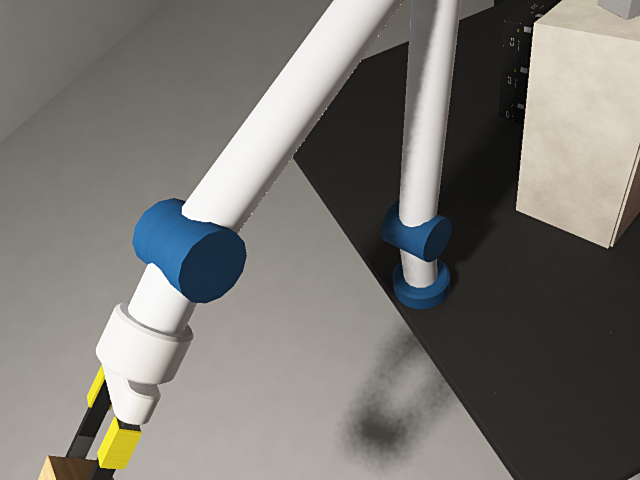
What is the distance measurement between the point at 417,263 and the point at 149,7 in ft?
12.427

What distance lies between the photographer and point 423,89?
594 mm

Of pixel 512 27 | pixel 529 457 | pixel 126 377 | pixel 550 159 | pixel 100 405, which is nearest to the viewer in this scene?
pixel 126 377

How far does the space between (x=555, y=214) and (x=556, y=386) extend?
304 millimetres

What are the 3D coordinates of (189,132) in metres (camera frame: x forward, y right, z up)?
(2.528, -0.648, 0.534)

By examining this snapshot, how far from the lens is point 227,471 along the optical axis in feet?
4.357

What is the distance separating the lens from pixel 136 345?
42.4 centimetres

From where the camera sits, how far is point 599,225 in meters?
0.805

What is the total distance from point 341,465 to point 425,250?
799 millimetres

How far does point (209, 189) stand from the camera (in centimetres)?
43.8

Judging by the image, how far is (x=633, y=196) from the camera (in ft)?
2.528

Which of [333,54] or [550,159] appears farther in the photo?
[550,159]

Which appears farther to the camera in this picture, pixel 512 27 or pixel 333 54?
pixel 512 27

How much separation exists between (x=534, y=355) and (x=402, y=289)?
21.1 cm

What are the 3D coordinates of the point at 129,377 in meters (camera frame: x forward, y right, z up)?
(0.426, -0.160, -0.115)

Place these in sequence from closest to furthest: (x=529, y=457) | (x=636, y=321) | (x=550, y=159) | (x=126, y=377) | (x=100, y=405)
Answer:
(x=126, y=377) < (x=100, y=405) < (x=529, y=457) < (x=636, y=321) < (x=550, y=159)

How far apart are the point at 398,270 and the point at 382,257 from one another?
0.251 ft

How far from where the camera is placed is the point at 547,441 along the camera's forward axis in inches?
25.32

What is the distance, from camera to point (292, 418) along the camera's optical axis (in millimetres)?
1391

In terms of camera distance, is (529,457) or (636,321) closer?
(529,457)

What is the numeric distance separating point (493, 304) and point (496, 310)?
0.039ft

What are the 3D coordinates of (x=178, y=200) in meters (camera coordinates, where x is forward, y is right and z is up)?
(0.464, -0.129, 0.036)

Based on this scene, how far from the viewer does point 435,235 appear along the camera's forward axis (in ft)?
2.335
